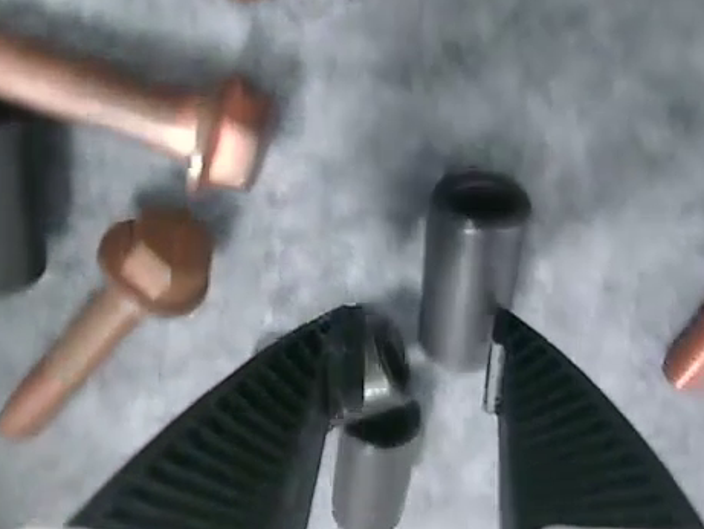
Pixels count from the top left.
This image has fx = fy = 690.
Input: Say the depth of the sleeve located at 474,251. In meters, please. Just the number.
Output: 0.124
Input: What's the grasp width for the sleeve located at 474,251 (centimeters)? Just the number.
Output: 1.8
